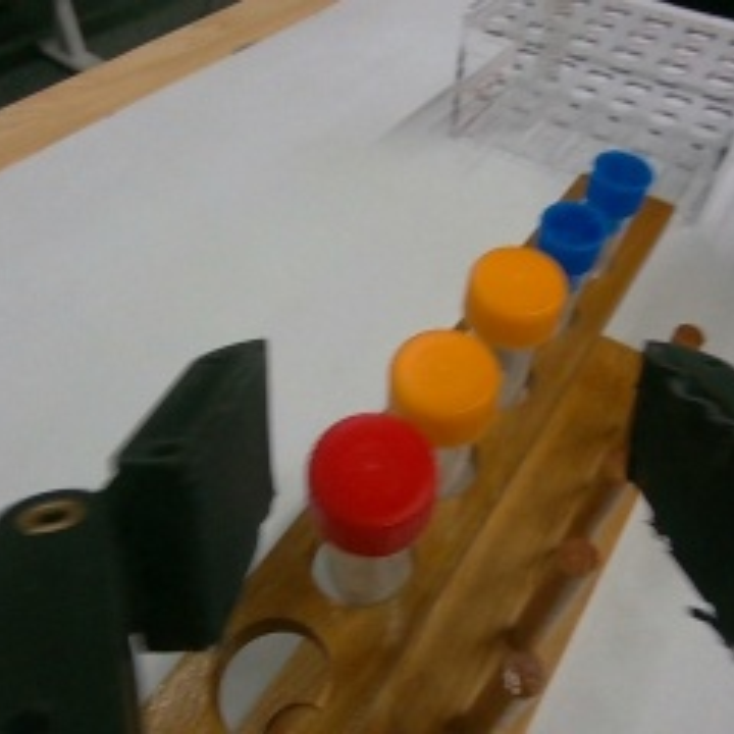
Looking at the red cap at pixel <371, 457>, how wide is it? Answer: 1.9 centimeters
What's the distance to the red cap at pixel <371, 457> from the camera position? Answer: 10.4 centimeters
